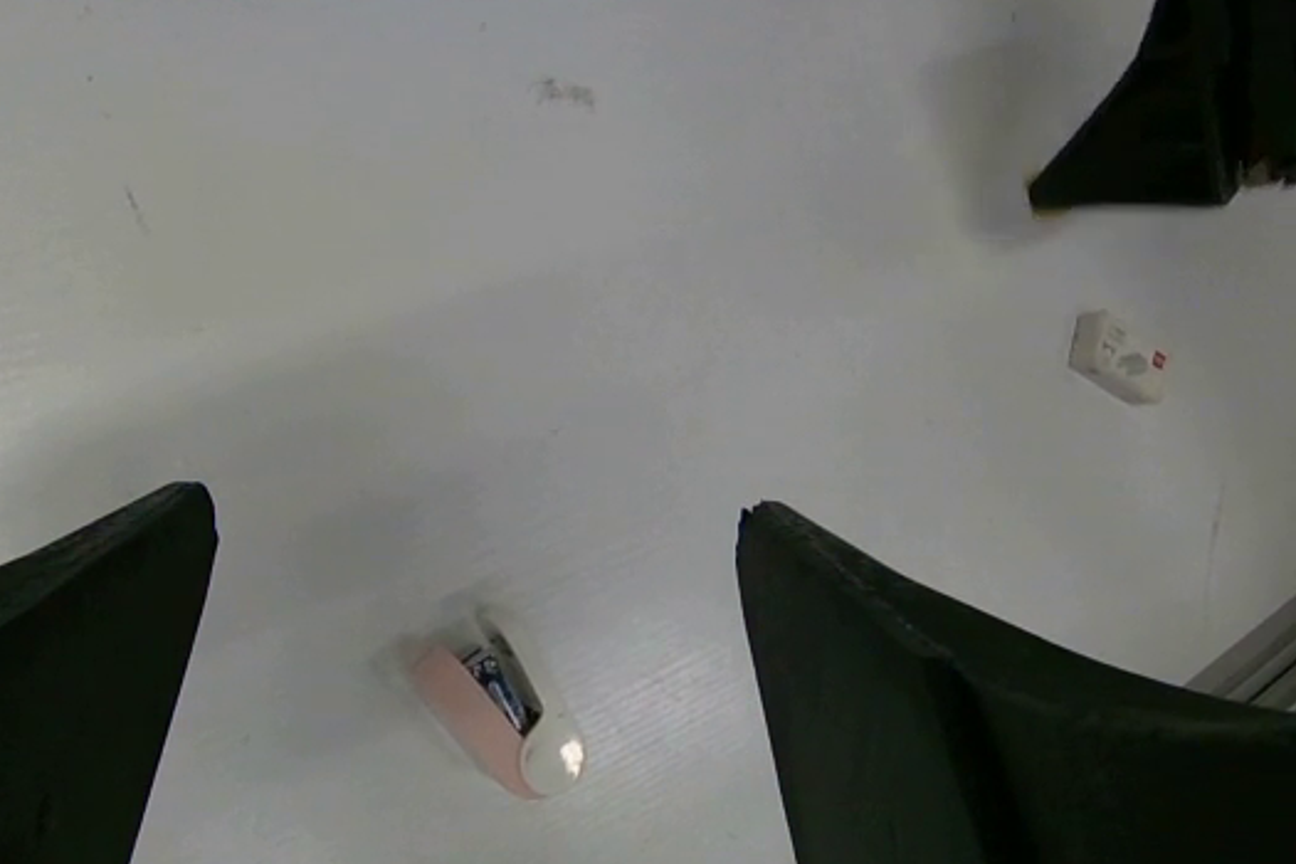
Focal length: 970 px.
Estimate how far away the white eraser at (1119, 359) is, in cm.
50.1
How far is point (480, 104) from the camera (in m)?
0.38
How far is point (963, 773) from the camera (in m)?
0.08
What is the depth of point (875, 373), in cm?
44.7
